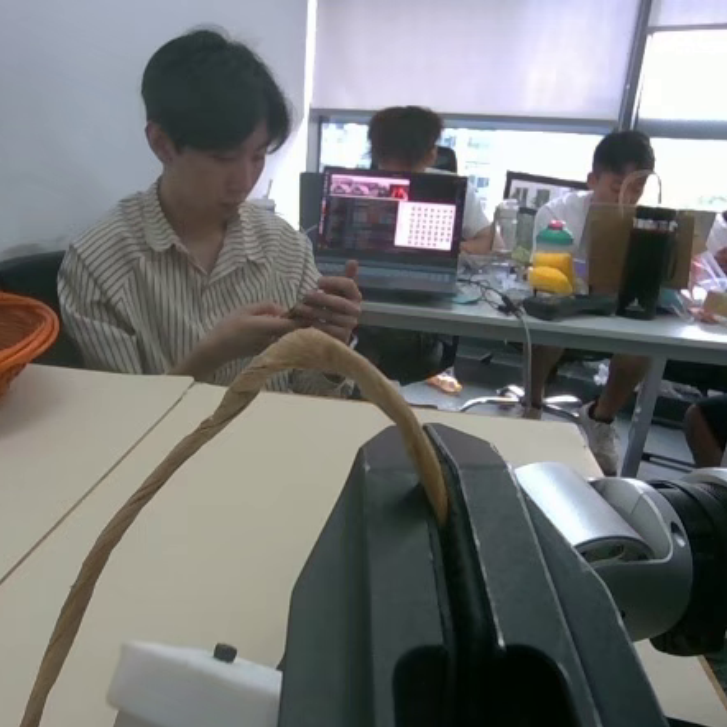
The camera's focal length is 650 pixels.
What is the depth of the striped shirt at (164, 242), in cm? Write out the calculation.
Actual size ~ 22.8 cm
Endpoints: (138, 193), (211, 329)
Size in the image = sqrt((211 - 138)**2 + (329 - 193)**2) = 154 px
Depth = focal length * actual size / size in the image = 650 * 22.8 / 154 = 96.2 cm
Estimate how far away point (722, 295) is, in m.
1.25
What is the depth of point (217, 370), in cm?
96.6
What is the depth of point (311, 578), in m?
0.07
